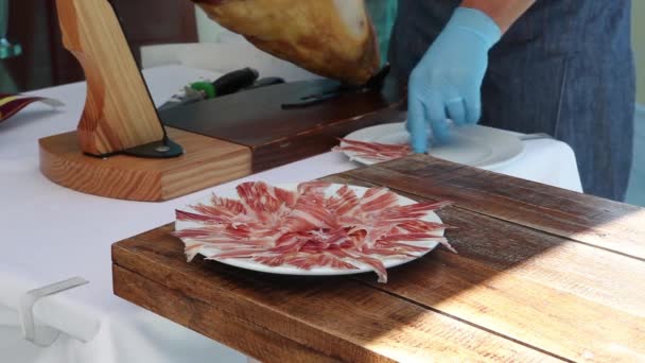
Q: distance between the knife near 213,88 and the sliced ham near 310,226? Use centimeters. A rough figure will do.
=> 80
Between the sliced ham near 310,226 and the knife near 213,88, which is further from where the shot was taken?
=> knife
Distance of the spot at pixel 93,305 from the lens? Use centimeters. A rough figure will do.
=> 145
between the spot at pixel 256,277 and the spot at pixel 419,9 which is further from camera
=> spot at pixel 419,9
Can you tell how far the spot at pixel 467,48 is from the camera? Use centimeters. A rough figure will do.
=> 202
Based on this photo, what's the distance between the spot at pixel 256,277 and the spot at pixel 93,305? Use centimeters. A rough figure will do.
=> 19
